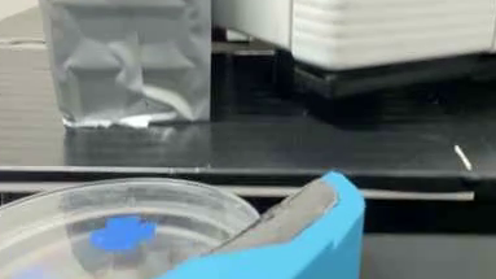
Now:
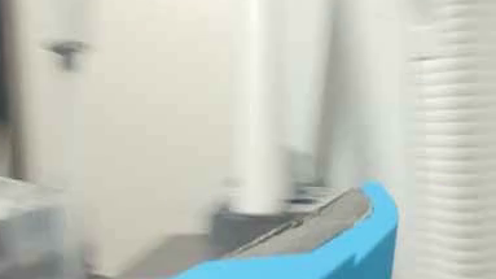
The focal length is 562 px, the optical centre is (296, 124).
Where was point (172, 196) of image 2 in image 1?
out of view
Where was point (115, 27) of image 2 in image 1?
out of view
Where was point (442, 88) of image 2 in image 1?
out of view
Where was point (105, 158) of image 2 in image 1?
out of view
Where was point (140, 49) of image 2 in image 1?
out of view
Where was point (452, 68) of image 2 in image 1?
out of view
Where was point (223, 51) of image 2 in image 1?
out of view
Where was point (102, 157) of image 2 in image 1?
out of view
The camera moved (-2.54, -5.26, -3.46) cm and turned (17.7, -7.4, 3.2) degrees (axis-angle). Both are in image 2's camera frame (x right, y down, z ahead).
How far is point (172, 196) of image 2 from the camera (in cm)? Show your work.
In image 1: out of view, so can't triangulate
Estimated depth: about 79.1 cm
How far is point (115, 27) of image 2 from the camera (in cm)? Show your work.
In image 1: out of view, so can't triangulate
Estimated depth: about 80.6 cm
